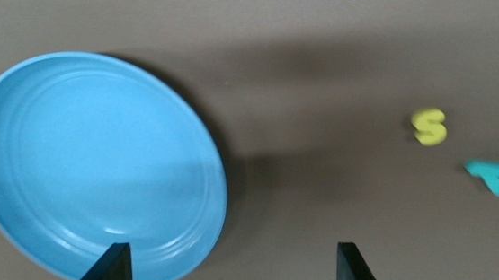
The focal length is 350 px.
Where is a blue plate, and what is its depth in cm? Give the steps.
Position in the image: (83, 169)
Edge pixels: (1, 75), (194, 268)
Span in the image = √((194 - 1)² + (268 - 75)²) = 273 px
Real span ≈ 19.7 cm
Depth = focal length × real span / span in the image = 350 × 19.7 / 273 = 25.3 cm
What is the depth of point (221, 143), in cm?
26.5
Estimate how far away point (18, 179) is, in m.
0.278
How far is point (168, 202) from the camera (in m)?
0.276
